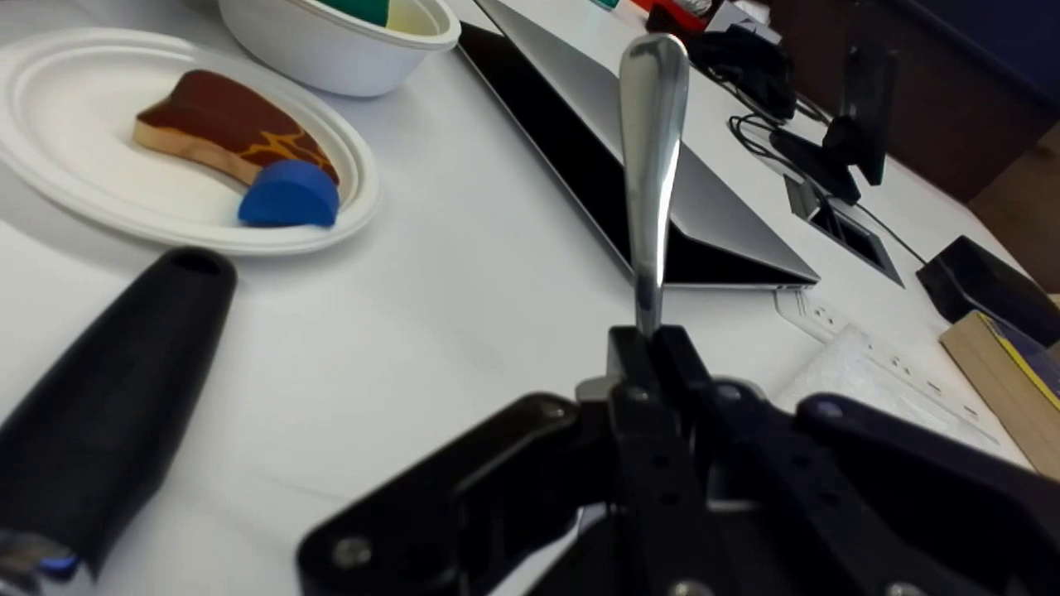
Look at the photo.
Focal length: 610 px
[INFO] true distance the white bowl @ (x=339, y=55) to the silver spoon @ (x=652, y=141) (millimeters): 234
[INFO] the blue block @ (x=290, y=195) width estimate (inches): 1.4
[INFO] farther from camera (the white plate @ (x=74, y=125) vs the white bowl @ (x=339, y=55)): white bowl
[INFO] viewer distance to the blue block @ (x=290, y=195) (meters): 0.239
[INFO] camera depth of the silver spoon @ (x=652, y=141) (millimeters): 170
